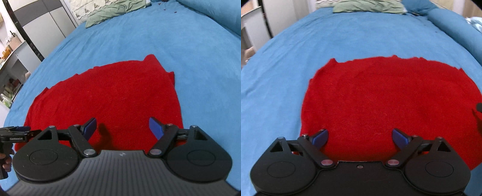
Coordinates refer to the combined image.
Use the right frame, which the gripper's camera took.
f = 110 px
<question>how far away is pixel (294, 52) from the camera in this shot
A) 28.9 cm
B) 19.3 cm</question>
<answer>A</answer>
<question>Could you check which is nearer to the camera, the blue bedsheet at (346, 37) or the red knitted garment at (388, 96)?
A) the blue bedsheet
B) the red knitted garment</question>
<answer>B</answer>
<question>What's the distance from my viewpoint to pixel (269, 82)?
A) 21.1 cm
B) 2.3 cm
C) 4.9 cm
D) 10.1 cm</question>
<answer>A</answer>
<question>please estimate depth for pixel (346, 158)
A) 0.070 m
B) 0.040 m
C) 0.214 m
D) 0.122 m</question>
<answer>D</answer>
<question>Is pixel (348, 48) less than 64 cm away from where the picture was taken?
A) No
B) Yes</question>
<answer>B</answer>
